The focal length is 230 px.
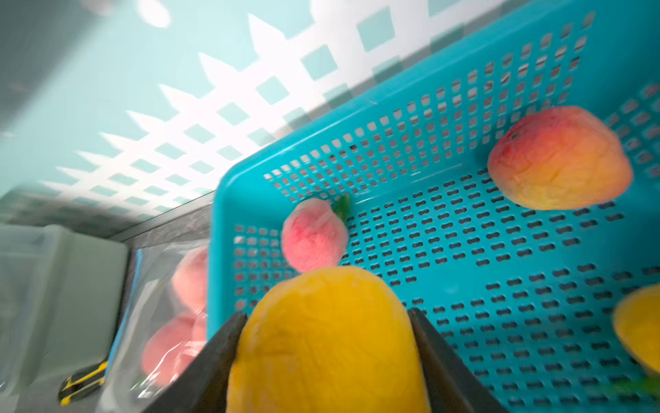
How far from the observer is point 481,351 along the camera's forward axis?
0.602ft

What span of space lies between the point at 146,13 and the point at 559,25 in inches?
11.79

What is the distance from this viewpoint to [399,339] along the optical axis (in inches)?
2.71

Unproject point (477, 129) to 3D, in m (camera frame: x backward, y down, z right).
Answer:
(-0.200, -0.056, 0.132)

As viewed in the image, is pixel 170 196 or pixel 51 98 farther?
pixel 170 196

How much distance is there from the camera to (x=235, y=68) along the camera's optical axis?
24.0 centimetres

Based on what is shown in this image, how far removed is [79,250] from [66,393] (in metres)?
0.24

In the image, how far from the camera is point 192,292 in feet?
0.86

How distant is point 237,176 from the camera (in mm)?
223

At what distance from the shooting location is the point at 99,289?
401 mm

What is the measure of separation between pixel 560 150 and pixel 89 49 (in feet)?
1.25

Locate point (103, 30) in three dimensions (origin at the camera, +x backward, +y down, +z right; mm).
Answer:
(-197, -135, -189)

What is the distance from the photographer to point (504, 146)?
0.17 meters

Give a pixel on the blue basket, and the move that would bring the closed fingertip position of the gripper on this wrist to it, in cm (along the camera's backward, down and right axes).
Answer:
(392, 124), offset (-9.4, -10.8, 5.5)

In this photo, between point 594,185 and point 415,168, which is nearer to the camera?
point 594,185

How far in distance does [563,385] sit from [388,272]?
135 millimetres

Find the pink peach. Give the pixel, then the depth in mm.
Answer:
(314, 233), 209 mm

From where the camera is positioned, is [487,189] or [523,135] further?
[487,189]

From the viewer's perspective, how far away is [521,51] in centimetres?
15.3
